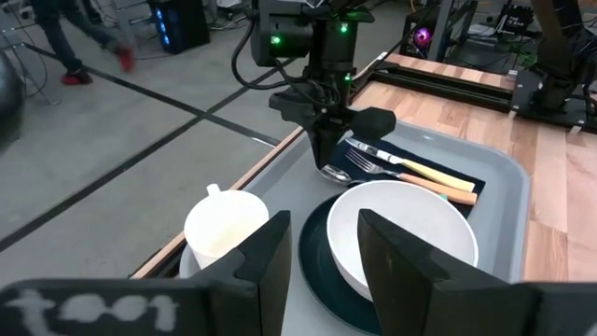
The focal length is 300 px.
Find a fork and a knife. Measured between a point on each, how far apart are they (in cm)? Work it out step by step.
Fork: pixel (465, 197), depth ≈ 42.7 cm
Knife: pixel (438, 176), depth ≈ 46.0 cm
Difference in the image plane ≈ 3.6 cm
Depth difference = 46.0 − 42.7 = 3.3 cm
Straight-line distance = √(difference in the image plane² + depth difference²) = √(3.6² + 3.3²) = 4.9 cm
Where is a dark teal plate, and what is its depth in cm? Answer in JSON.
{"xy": [347, 304], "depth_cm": 31.8}
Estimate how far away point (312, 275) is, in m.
0.334
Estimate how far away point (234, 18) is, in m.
3.981
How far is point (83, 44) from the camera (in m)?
3.473
